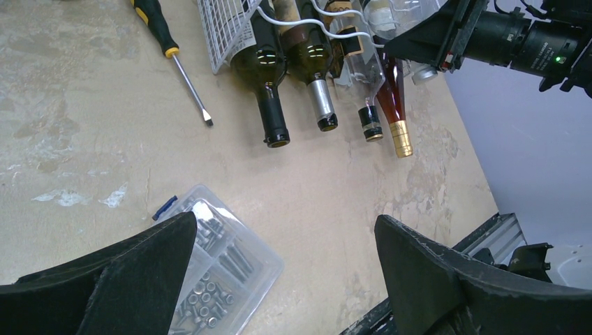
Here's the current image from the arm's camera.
[request] In the photo, does the dark bottle at pixel (x=257, y=62) sit to the right or to the left of the fingertips?
[reply] left
[request] Is the wine bottle at pixel (x=305, y=42) within 14 cm of the gripper fingertips along a straight line?
[reply] nope
[request] If the gripper moves 15 cm straight forward, do its fingertips overshoot the position level with the dark bottle at pixel (x=257, y=62)?
[reply] nope
